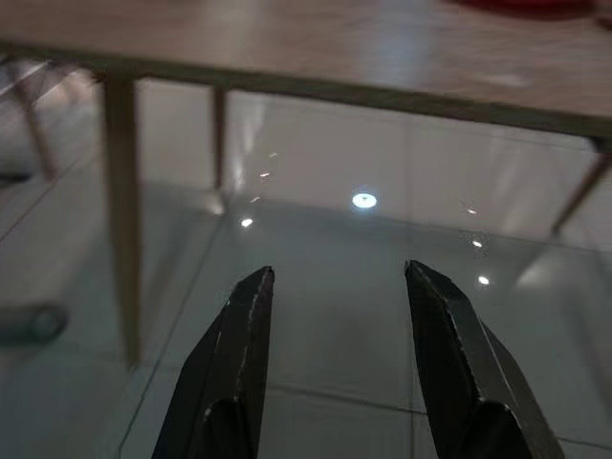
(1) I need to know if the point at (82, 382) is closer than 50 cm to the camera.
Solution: no
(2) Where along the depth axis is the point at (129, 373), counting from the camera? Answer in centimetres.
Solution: Depth: 78.9 cm.
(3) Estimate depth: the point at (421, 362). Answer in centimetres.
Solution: It's roughly 9.2 cm from the lens.
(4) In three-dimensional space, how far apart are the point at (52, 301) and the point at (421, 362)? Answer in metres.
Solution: About 0.984 m.
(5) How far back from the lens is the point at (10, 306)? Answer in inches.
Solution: I'd say 33.6 in.
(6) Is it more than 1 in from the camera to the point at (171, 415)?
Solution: yes
